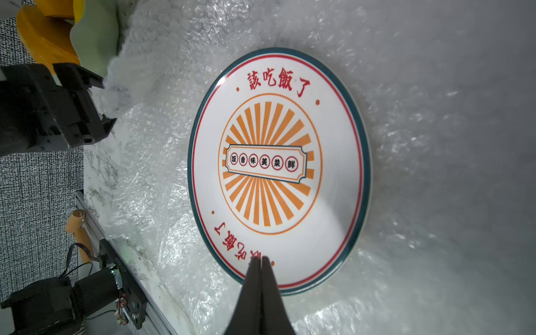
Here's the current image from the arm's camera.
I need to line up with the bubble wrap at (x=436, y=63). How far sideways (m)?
0.097 metres right.
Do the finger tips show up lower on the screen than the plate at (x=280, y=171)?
Yes.
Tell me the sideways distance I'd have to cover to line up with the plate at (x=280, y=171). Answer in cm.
1.4 centimetres right.
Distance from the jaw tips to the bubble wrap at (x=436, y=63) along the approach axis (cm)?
5.5 centimetres.
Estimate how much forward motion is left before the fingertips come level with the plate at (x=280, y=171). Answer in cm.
7.6 centimetres.
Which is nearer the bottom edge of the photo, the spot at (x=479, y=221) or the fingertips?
The fingertips.
